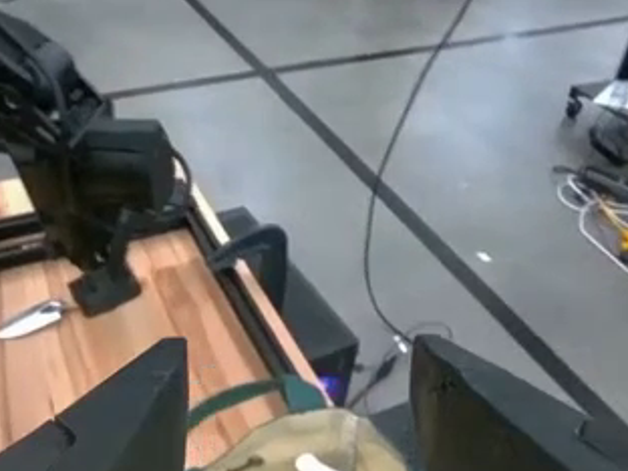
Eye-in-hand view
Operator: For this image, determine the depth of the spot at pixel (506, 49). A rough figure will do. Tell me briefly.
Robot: The camera sees the spot at pixel (506, 49) at a depth of 354 centimeters.
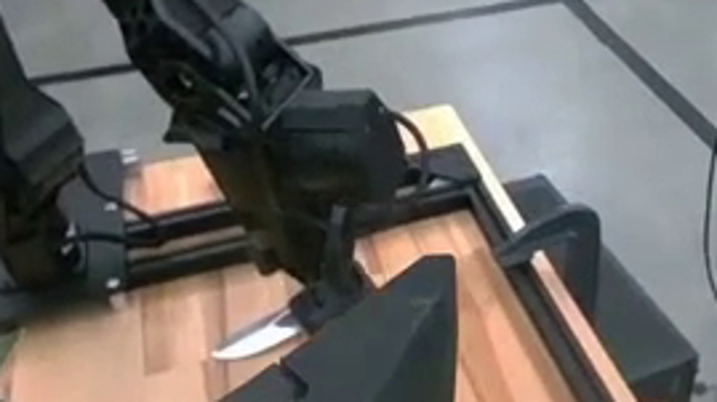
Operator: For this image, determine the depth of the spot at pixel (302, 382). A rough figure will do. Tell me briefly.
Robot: The camera sees the spot at pixel (302, 382) at a depth of 7 centimeters.
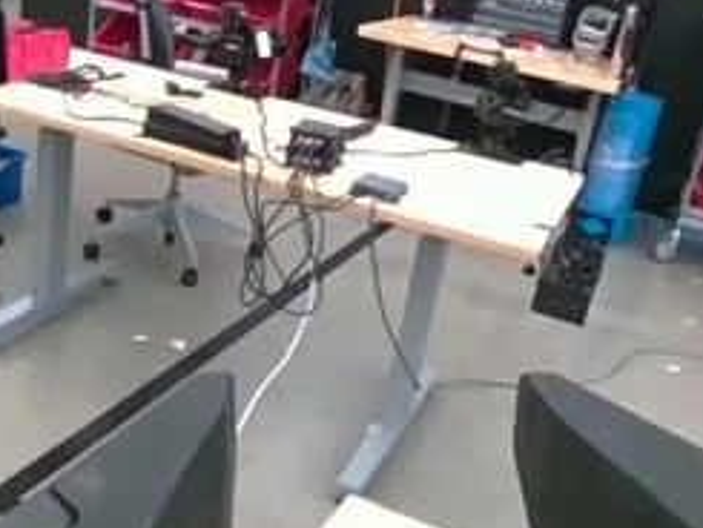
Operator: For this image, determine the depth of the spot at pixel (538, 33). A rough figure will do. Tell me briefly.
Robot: The camera sees the spot at pixel (538, 33) at a depth of 474 centimeters.
